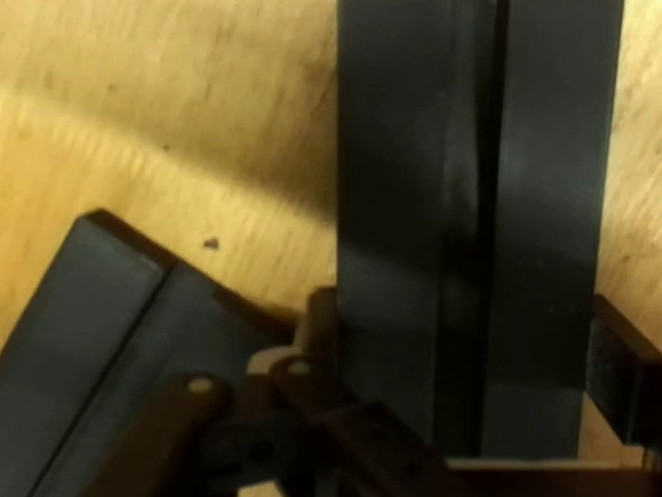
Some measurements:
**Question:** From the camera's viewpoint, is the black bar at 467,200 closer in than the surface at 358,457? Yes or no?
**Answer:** No

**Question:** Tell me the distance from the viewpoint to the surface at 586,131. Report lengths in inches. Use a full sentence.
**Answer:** From the viewpoint of this photo, the surface at 586,131 is 5.5 inches away.

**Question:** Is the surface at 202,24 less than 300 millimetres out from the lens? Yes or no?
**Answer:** Yes

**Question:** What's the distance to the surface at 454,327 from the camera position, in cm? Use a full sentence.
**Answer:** The distance between the lens and the surface at 454,327 is 16.3 centimetres.

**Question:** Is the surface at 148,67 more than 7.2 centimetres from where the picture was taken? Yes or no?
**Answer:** Yes

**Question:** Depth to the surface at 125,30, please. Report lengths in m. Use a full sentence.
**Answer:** From where the picture was taken, the surface at 125,30 is about 0.158 metres away.

